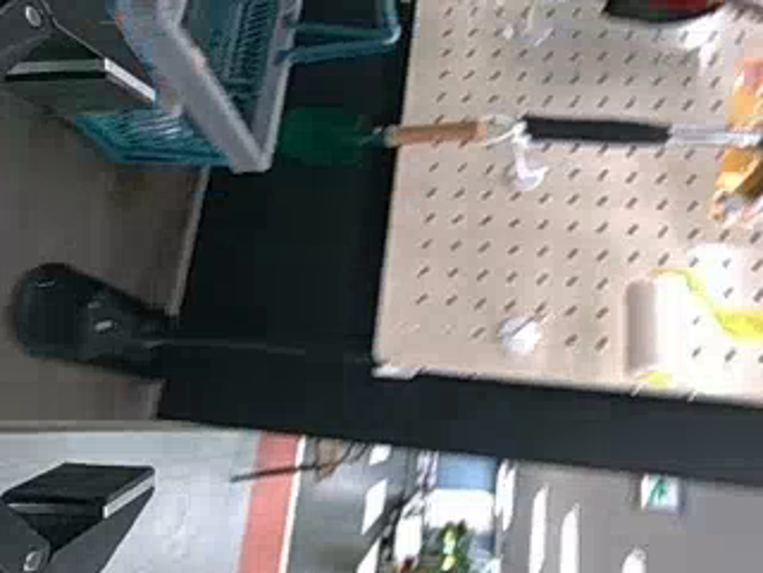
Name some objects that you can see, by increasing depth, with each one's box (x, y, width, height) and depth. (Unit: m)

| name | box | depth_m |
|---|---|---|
| green tool with wooden handle | [277, 107, 212, 60] | 0.503 |
| blue plastic basket | [74, 0, 327, 172] | 0.531 |

